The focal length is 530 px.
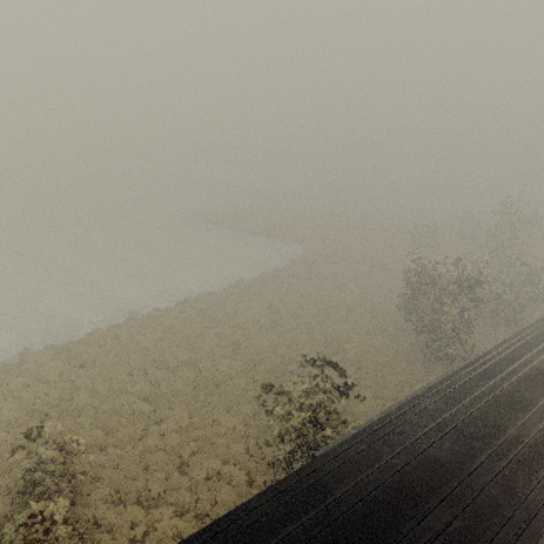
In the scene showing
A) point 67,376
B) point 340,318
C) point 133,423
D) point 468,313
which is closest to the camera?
point 133,423

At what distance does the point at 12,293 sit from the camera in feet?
112

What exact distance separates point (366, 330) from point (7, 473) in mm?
21069

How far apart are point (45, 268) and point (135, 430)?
26575mm

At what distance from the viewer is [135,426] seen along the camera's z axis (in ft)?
61.6

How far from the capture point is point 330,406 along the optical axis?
13568 millimetres

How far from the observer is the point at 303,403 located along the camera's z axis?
1331cm

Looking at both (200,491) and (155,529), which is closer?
(155,529)

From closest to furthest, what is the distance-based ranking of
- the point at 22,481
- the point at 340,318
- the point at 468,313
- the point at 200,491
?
1. the point at 22,481
2. the point at 200,491
3. the point at 468,313
4. the point at 340,318

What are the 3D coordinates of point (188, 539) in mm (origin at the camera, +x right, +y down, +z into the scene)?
(-1183, 3803, 7074)

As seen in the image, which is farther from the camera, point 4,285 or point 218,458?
point 4,285

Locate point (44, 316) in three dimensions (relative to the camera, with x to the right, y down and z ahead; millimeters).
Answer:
(-13613, 2734, 30457)

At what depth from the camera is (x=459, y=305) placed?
26.0m

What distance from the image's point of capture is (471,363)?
47.1 feet

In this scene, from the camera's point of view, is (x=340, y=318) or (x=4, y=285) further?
(x=4, y=285)

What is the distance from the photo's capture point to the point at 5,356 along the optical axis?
24.3 meters

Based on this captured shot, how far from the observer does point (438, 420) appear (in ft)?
35.4

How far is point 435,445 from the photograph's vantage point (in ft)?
32.2
